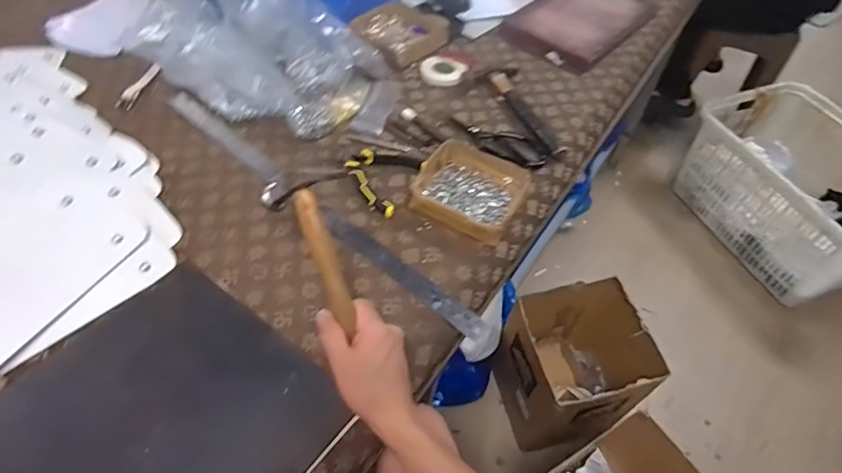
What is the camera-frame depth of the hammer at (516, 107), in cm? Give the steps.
Edges: (492, 69), (564, 152)
True size across the view ≈ 18.3 cm
Apparent size = √((564 − 492)² + (152 − 69)²) = 110 px
Focal length ≈ 490 px
Distance from the camera = focal length × true size ÷ apparent size = 490 × 18.3 ÷ 110 = 81.5 cm
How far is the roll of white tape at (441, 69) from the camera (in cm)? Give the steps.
Edges: (420, 63), (467, 71)
True size across the view ≈ 8.6 cm
Apparent size = √((467 − 420)² + (71 − 63)²) = 48 px
Distance from the camera = focal length × true size ÷ apparent size = 490 × 8.6 ÷ 48 = 87.8 cm
